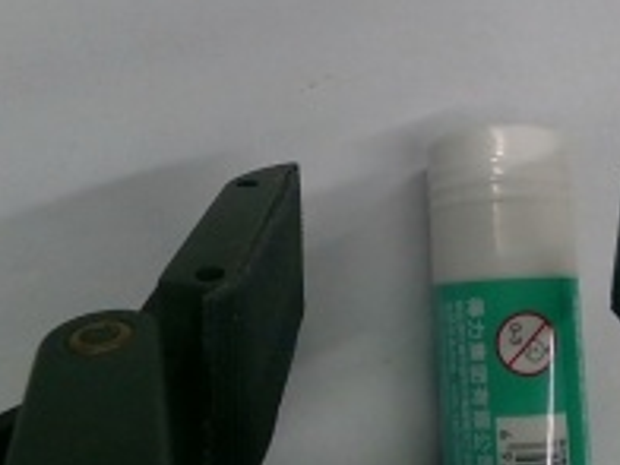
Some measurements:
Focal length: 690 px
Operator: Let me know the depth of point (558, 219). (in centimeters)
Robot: 10.9 cm
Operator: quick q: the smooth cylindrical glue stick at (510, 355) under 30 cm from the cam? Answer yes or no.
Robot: Yes
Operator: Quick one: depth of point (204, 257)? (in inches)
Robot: 3.1 in
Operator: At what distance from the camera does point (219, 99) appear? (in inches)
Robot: 4.9 in
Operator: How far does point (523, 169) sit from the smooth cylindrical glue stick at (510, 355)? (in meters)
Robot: 0.031 m
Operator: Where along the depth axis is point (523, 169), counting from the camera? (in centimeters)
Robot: 11.0 cm
